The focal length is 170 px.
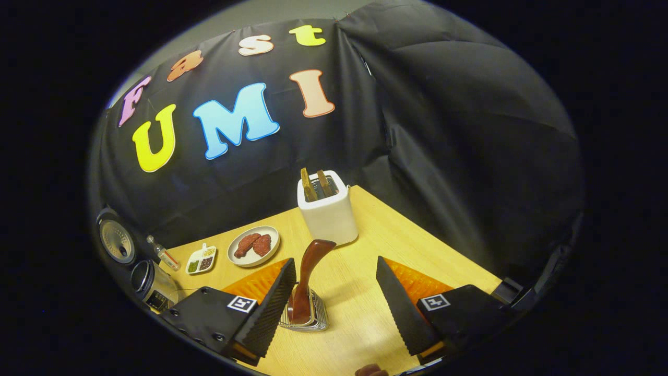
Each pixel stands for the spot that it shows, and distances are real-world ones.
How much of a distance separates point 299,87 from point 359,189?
0.610m

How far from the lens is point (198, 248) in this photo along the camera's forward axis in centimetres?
50.9

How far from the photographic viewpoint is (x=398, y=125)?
0.728m

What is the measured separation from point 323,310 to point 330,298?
4.2 cm

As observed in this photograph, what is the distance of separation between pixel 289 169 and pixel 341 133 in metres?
0.316

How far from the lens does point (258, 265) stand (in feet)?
1.293

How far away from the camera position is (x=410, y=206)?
783 mm

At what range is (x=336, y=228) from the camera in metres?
0.377

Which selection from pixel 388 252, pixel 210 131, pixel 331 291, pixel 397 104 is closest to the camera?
pixel 331 291

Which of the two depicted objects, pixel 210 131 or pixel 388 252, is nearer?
pixel 388 252

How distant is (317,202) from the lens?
0.351m

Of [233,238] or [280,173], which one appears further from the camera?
[280,173]

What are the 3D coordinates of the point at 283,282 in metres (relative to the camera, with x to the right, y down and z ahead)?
(-0.039, 0.078, 0.105)

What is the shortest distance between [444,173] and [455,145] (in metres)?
0.157

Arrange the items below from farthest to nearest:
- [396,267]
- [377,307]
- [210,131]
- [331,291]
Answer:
1. [210,131]
2. [331,291]
3. [377,307]
4. [396,267]

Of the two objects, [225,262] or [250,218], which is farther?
[250,218]

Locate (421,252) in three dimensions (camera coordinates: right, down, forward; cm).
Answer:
(19.8, 15.4, 31.6)

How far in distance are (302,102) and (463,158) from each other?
743 millimetres

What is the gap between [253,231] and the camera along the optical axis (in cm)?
53.2

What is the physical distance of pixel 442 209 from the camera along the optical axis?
24.91 inches

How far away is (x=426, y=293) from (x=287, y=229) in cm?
51.6

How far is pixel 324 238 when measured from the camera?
1.277 ft

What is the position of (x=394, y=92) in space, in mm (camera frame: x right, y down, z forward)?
(295, -555, 642)
